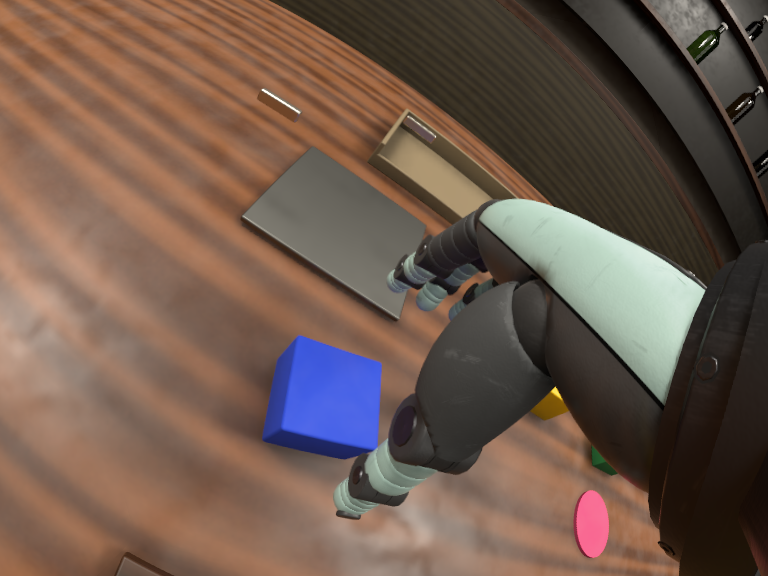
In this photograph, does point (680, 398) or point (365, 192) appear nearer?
point (680, 398)

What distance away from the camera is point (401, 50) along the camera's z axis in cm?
155.4

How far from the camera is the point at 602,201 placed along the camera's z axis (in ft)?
5.915

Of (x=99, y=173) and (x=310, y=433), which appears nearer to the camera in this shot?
(x=310, y=433)

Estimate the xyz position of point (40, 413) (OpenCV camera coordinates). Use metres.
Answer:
(-0.180, 0.066, 0.124)

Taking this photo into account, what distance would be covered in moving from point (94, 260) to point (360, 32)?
1843 mm

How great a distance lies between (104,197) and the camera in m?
0.206

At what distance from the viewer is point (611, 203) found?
179.1 centimetres

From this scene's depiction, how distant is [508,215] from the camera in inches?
3.90

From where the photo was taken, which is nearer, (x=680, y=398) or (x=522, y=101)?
(x=680, y=398)

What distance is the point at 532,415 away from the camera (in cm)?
33.8

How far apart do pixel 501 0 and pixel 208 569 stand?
1.944m

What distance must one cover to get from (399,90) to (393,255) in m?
0.439

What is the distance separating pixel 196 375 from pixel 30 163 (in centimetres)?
21.7

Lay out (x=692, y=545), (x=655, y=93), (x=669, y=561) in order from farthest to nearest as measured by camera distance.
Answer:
(x=655, y=93)
(x=669, y=561)
(x=692, y=545)

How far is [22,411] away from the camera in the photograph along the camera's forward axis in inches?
4.63

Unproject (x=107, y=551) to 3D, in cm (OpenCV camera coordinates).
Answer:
(-13.7, 13.0, 11.1)

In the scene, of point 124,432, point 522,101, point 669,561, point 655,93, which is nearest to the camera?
point 124,432

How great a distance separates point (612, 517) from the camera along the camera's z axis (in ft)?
1.072

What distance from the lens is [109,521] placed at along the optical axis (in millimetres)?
120

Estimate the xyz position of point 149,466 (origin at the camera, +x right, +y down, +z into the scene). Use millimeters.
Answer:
(-123, 93, 149)

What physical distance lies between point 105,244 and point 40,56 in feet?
0.947

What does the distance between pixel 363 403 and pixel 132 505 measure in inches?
5.57
